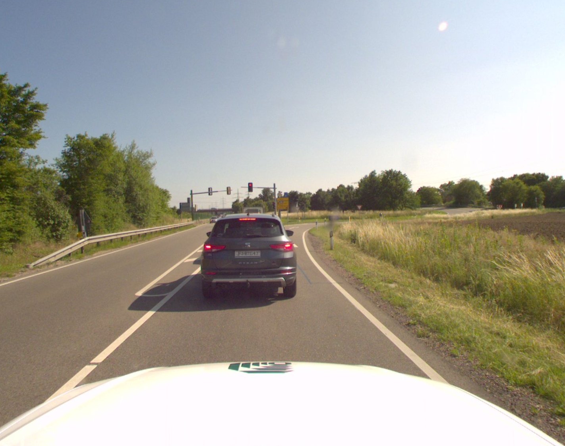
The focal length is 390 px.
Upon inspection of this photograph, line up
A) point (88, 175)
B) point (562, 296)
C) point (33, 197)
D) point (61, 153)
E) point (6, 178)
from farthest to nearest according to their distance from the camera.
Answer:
1. point (88, 175)
2. point (61, 153)
3. point (33, 197)
4. point (6, 178)
5. point (562, 296)

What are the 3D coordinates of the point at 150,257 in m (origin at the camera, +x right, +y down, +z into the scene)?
(-5.21, 1.33, 14.72)

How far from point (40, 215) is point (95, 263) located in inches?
341

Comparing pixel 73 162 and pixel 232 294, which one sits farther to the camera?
pixel 73 162

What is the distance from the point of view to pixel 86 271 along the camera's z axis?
1092 centimetres

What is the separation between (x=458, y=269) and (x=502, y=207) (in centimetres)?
8214

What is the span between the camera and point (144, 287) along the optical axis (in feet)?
27.1

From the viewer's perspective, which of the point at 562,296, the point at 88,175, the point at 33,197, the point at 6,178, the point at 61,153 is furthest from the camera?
the point at 88,175

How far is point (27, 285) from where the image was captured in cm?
870

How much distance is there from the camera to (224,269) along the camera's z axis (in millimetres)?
6736

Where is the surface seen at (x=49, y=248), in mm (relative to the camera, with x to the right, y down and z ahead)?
(-11312, 1212, 17762)

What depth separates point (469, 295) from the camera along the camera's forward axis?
793cm

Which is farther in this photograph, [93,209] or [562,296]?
[93,209]

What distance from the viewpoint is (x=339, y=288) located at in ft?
26.9

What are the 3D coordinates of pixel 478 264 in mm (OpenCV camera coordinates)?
(4314, 901, 8952)

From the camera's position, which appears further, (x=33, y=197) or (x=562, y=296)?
(x=33, y=197)

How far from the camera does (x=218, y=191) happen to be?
67.7 m

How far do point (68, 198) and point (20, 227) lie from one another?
9432mm

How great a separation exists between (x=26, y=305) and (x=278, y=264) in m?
4.63

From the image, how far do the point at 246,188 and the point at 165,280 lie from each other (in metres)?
48.7

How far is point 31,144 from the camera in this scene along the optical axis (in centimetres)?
1622

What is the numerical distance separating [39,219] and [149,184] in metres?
21.3

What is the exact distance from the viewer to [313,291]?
7689 millimetres
